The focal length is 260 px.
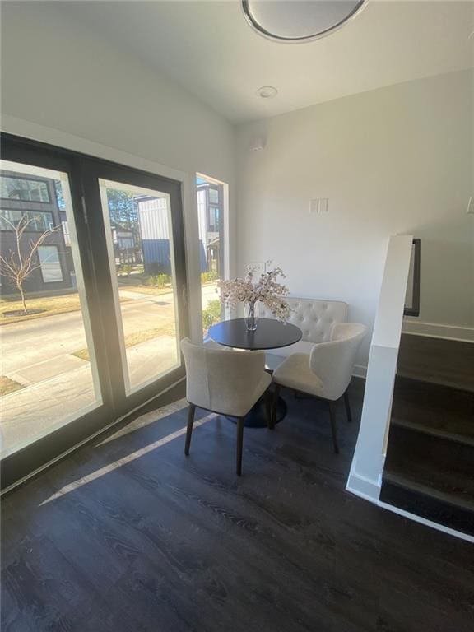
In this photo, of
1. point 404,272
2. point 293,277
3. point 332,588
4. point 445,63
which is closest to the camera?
point 332,588

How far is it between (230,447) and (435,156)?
314 centimetres

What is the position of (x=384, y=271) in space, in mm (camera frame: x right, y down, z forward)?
(992, -296, 1753)

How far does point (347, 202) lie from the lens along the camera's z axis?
9.33 ft

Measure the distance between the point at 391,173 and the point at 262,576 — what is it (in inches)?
130

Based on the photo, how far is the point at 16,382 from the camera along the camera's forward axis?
1.73m

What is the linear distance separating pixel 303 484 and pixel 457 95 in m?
3.39

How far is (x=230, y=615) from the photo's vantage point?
3.70 ft

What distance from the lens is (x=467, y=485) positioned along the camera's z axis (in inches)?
59.0

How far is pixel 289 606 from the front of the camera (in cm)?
115

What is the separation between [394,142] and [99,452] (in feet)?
12.4

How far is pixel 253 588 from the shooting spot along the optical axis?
121cm

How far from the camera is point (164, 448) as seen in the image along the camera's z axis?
204 centimetres

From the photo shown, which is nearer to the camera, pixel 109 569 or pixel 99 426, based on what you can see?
pixel 109 569

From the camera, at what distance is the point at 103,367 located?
2154 millimetres

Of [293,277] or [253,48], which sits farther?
[293,277]

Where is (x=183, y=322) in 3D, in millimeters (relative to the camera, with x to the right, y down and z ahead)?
(-605, 78, 2930)

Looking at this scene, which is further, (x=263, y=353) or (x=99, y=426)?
(x=99, y=426)

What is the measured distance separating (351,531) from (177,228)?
2.73m

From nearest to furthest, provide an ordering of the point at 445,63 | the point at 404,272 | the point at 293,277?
the point at 404,272 → the point at 445,63 → the point at 293,277

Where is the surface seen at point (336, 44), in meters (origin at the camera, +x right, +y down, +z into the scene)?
(0.72, -1.97, 1.89)

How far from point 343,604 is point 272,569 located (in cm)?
32

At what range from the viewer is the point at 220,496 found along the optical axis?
1641mm
